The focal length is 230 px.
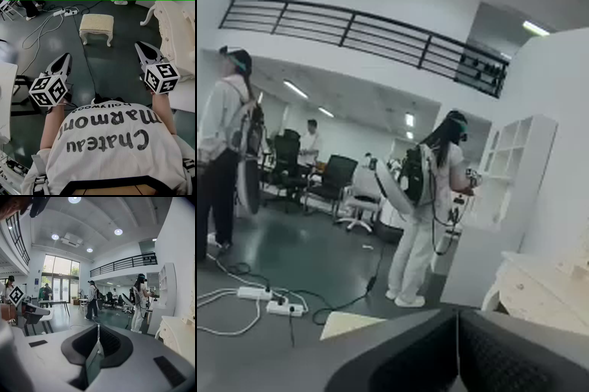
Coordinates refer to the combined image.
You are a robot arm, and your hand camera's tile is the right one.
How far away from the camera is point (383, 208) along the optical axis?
3357 mm

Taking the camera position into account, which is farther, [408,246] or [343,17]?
[343,17]

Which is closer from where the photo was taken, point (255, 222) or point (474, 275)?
point (474, 275)

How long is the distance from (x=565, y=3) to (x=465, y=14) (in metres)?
2.184

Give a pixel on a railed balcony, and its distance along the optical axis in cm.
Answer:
(360, 37), 377.3 cm

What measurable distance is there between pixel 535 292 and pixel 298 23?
17.302 ft

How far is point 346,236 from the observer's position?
3.072 m

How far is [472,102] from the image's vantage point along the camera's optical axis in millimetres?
3699

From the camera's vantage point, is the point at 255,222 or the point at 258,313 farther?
the point at 255,222

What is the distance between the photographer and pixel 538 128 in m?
1.716

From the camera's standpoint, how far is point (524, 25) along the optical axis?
3617mm

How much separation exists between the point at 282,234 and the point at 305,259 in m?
0.577

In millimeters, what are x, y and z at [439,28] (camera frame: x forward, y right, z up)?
(3705, 698, 3160)

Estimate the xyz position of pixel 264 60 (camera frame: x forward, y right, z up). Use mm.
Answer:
(3973, -2550, 2510)

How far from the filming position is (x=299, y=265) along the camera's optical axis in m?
2.040

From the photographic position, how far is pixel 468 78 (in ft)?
12.636

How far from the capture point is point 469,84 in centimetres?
382.7

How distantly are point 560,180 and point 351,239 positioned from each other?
2.474 m
